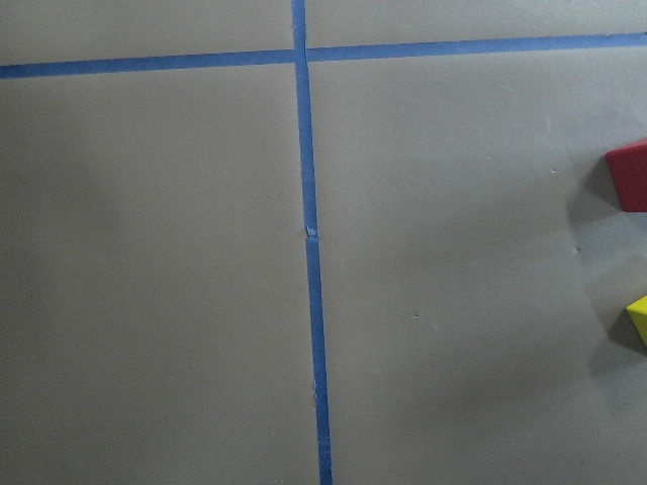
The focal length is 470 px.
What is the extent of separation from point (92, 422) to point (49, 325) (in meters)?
0.08

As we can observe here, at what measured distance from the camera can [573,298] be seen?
0.37 meters

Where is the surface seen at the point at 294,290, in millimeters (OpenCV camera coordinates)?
(-22, 35, 360)

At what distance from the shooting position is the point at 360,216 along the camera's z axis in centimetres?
35.9

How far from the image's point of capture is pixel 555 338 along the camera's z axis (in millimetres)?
369

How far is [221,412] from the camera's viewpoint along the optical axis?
36.4cm

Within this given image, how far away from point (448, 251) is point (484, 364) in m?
0.09

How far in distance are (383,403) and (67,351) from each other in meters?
0.25

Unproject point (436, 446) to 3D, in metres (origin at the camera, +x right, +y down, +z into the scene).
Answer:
(0.089, 0.159, 0.371)

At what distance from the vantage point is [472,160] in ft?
1.18

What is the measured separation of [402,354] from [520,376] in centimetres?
9.5

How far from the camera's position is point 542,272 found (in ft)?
1.20

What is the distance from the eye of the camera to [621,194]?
1.176 feet

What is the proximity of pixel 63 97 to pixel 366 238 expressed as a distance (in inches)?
9.81

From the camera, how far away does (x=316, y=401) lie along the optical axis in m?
0.36

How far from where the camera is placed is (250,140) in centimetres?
35.3

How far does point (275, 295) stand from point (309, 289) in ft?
0.09

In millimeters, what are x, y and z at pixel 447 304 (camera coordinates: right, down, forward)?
(96, 46, 365)
